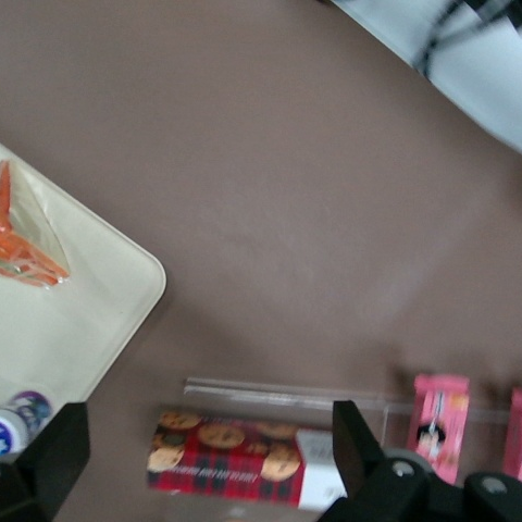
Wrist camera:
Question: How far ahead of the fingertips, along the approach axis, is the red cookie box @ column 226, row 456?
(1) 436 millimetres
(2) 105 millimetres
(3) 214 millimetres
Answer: 3

